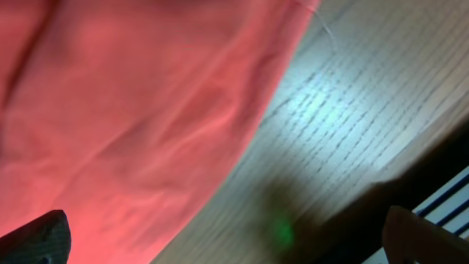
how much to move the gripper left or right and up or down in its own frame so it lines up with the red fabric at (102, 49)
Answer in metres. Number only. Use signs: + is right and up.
[-0.060, 0.036]
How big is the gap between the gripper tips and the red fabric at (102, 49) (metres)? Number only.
0.110
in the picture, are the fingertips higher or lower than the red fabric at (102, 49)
lower
